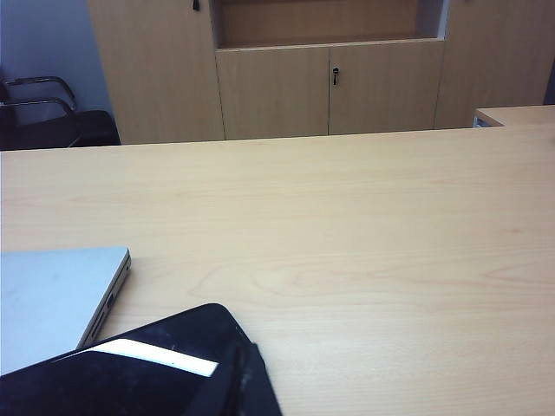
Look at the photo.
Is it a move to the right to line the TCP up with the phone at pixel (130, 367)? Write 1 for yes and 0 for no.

0

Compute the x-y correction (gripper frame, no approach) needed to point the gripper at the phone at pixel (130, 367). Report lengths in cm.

Left: 9.1 cm, down: 13.9 cm

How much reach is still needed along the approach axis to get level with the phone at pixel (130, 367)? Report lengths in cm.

Approximately 9.9 cm

